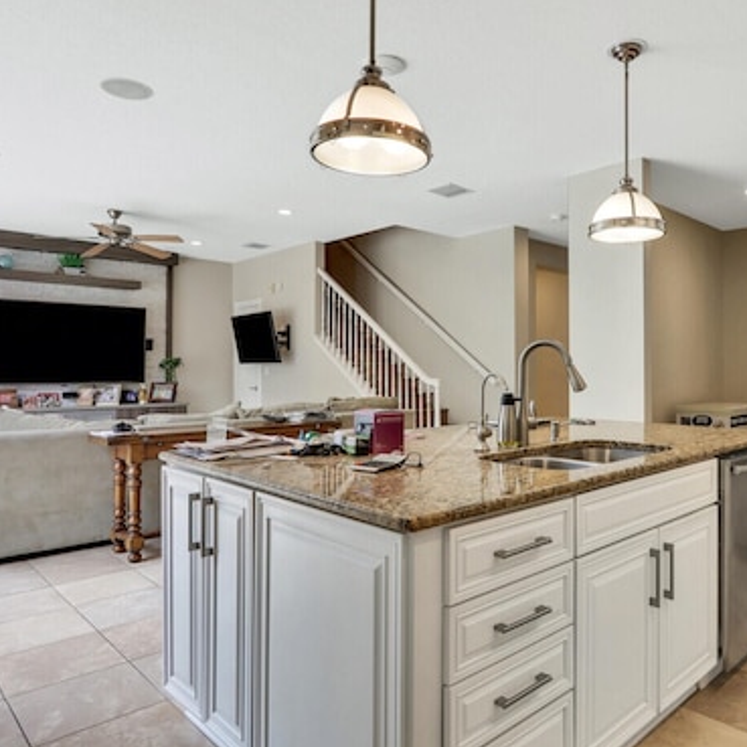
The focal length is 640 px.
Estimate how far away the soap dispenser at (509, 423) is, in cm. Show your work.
Edges: (508, 391), (508, 448)
Physical span ≈ 21.7 cm
Span in pixels = 448 − 391 = 57 px
Depth = focal length × physical span / span in pixels = 640 × 21.7 / 57 = 243.6 cm
